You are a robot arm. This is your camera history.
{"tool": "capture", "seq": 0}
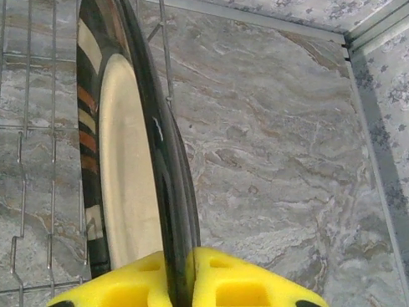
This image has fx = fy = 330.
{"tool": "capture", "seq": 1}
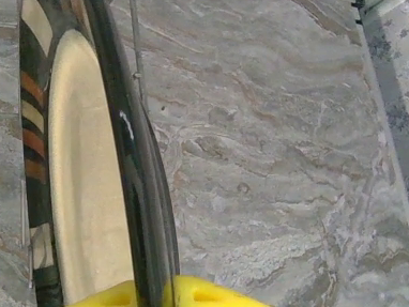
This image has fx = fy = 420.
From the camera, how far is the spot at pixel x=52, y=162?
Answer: approximately 8.7 in
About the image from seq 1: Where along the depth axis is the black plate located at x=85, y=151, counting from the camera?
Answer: approximately 7.5 in
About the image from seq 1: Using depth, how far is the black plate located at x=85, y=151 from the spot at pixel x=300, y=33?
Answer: approximately 16.7 in
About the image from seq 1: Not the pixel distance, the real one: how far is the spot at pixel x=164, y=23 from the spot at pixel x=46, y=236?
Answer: approximately 11.3 in
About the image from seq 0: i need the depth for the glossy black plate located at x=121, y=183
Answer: approximately 8.2 in
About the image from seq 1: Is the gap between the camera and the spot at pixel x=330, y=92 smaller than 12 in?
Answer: no
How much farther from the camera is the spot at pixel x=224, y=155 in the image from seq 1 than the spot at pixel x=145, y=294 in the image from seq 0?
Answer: 14.4 in
